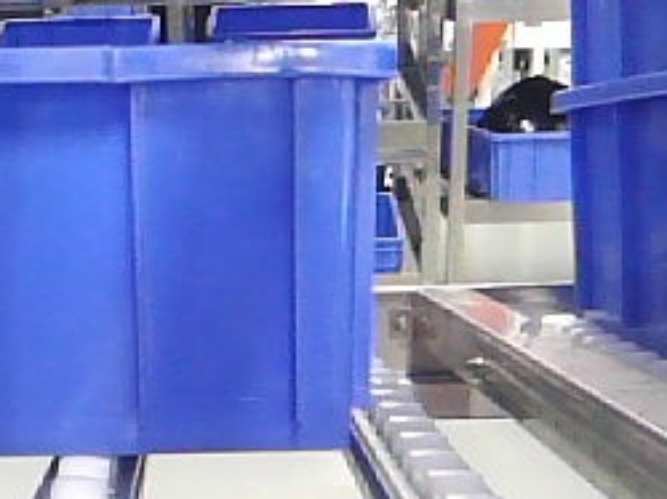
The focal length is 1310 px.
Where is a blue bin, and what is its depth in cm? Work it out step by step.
Location: (174, 190)
Endpoints: (184, 46), (184, 449)
Size in pixels = 449 − 46 = 403 px
Physical size ≈ 17.3 cm
Distance = focal length × physical size ÷ size in pixels = 1310 × 17.3 ÷ 403 = 56.2 cm
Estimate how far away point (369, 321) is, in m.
0.593
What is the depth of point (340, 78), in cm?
55.7
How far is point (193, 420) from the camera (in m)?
0.567
